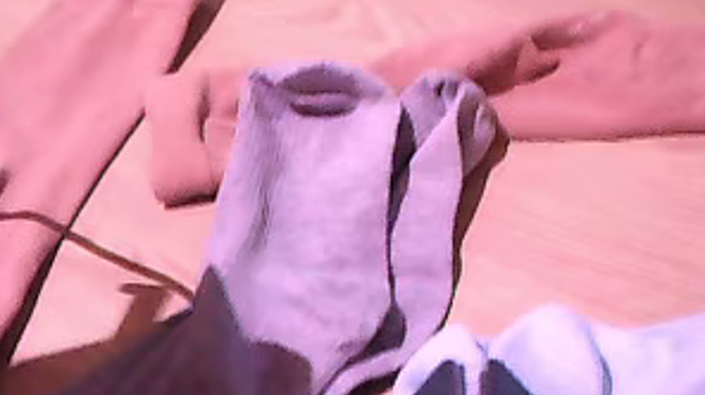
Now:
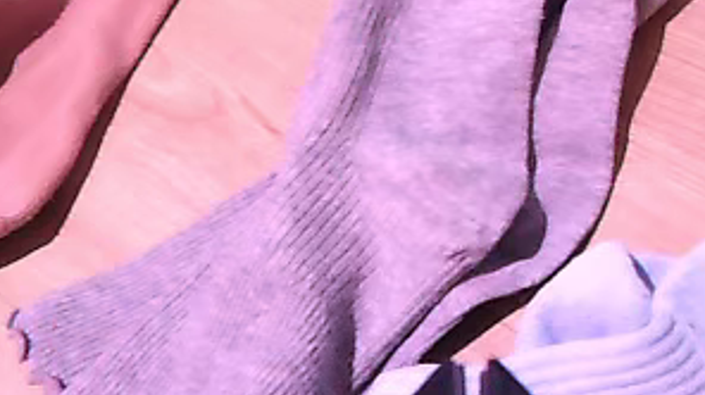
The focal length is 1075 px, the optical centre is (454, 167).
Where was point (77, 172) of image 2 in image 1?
[20, 319]
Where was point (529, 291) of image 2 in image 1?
[397, 370]
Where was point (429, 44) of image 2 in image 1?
[309, 199]
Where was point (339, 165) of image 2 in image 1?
[247, 290]
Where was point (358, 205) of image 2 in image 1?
[264, 318]
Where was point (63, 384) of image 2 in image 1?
out of view
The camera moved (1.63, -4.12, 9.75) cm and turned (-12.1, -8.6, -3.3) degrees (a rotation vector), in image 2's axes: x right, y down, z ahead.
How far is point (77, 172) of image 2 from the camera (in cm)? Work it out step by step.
Match in image 1: (20, 319)
Lens distortion: small
Corrected for the turn = (20, 319) rotated by (12.1, 8.6, 3.3) degrees = (199, 69)
Shift in x = 199 - 77 = 122 px
Pixels from centre = 199 - 454 = -255 px
Depth = (focal length × move right - pixels from centre × move ahead) / shift = (1075 × 1.63 - (-255) × 9.75) / 122 = (1752.25 - (-2486.25)) / 122 = 4238.5 / 122 = 34.7 cm
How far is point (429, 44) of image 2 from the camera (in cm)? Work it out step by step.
Match in image 1: (309, 199)
Lens distortion: small
Corrected for the turn = (309, 199) rotated by (12.1, 8.6, 3.3) degrees = (476, -34)
Shift in y = -34 - 44 = -78 px
Pixels from centre = -34 - 167 = -201 px
Depth = (focal length × move down - pixels from centre × move ahead) / shift = (1075 × (-4.12) - (-201) × 9.75) / (-78) = (-4429 - (-1959.75)) / (-78) = -2469.25 / (-78) = 31.7 cm
